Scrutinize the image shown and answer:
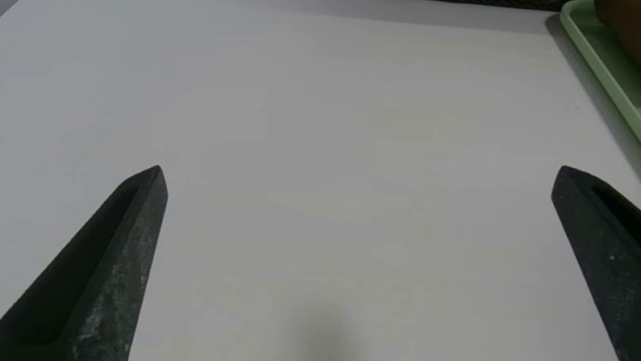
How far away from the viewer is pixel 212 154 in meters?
0.283

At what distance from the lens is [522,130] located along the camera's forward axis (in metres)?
0.321

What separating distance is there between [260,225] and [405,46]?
20.5 centimetres

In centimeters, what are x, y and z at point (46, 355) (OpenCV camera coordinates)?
(-3.7, 2.3, 6.8)

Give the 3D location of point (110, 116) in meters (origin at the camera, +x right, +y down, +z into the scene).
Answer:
(-0.122, -0.037, 0.301)

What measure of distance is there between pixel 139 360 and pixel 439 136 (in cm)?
20.4

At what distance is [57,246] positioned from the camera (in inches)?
9.09

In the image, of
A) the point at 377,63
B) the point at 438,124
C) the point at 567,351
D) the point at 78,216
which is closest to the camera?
the point at 567,351

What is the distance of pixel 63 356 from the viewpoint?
68 mm

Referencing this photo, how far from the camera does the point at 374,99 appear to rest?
0.333 meters

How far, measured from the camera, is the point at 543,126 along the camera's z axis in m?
0.325

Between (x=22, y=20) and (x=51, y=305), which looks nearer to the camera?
(x=51, y=305)

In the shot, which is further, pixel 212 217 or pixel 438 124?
pixel 438 124

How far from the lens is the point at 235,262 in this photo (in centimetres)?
23.1

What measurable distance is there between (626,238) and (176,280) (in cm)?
17.6

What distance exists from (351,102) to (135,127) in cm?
13.0

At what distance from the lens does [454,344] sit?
0.208 metres

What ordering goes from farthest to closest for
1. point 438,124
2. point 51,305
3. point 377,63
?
point 377,63 > point 438,124 > point 51,305

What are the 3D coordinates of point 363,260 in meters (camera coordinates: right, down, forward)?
(0.020, 0.036, 0.237)

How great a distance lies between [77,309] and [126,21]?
356 mm

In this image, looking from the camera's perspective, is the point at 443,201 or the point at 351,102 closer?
the point at 443,201

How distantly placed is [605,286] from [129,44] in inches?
13.53

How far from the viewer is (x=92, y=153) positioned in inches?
10.88
